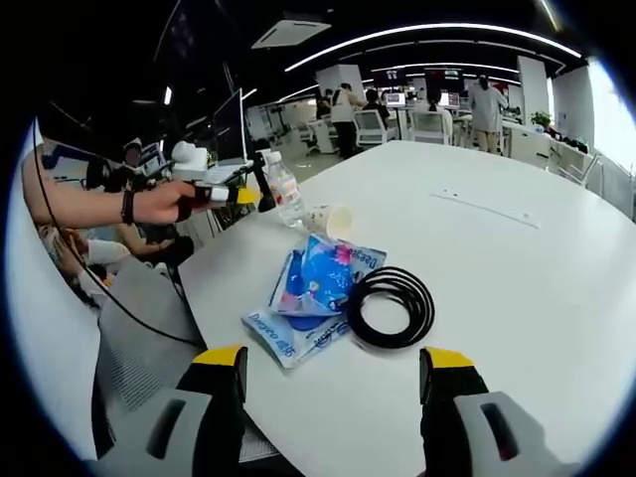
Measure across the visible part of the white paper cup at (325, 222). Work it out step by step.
Actual span ≈ 9.7 cm
Edges: (303, 222), (352, 222)
Span in the image = 352 − 303 = 49 px
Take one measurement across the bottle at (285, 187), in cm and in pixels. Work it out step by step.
Actual span ≈ 5.4 cm
Edges: (272, 192), (296, 184)
Span in the image = √((296 − 272)² + (192 − 184)²) = 25 px
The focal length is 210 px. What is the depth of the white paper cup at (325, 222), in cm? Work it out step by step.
Depth = focal length × actual span ÷ span in the image = 210 × 9.7 ÷ 49 = 41.6 cm
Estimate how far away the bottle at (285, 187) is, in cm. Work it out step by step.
Depth = focal length × actual span ÷ span in the image = 210 × 5.4 ÷ 25 = 45.4 cm
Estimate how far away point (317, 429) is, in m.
0.159
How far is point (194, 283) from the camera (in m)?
0.408
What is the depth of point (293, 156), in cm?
434.1
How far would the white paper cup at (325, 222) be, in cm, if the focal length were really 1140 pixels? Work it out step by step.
Depth = focal length × actual span ÷ span in the image = 1140 × 9.7 ÷ 49 = 225.7 cm
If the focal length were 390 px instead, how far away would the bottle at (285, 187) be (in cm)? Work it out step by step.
Depth = focal length × actual span ÷ span in the image = 390 × 5.4 ÷ 25 = 84.2 cm
